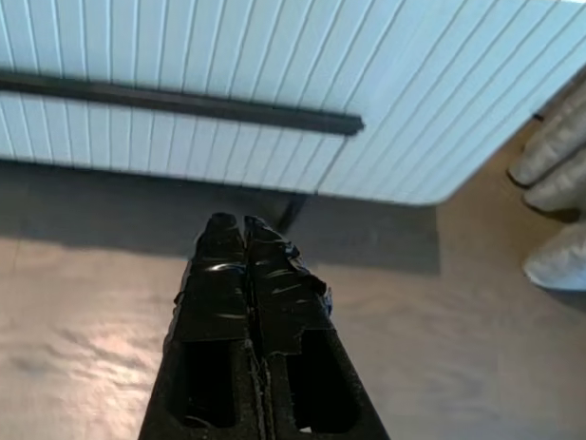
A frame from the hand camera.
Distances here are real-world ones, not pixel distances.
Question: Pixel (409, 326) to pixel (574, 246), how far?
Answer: ~0.224 m

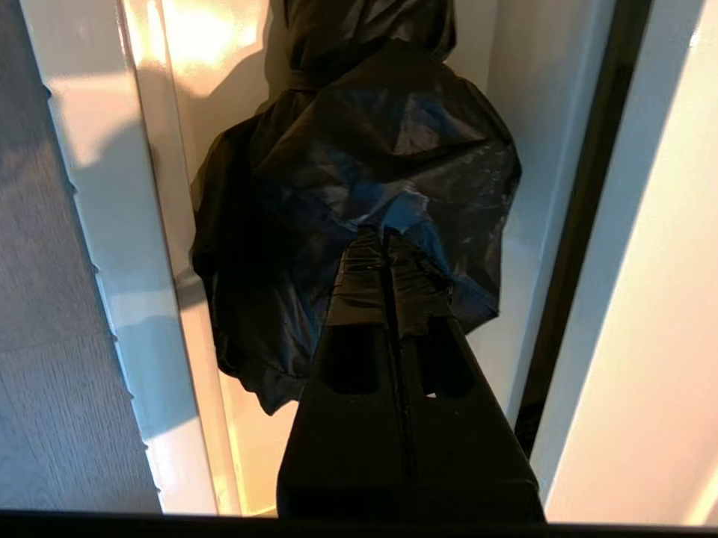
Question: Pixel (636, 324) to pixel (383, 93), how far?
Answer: ~0.154 m

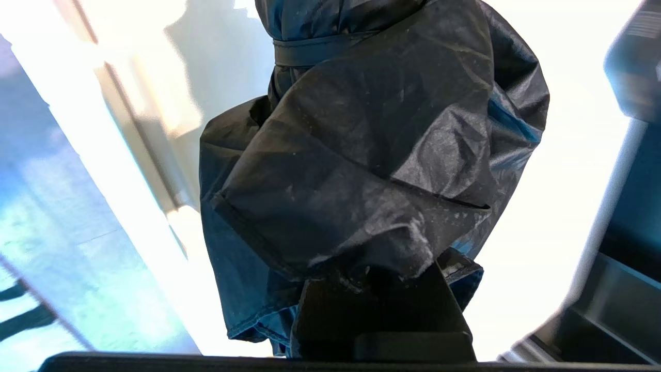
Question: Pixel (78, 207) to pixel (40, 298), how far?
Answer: ~0.173 m

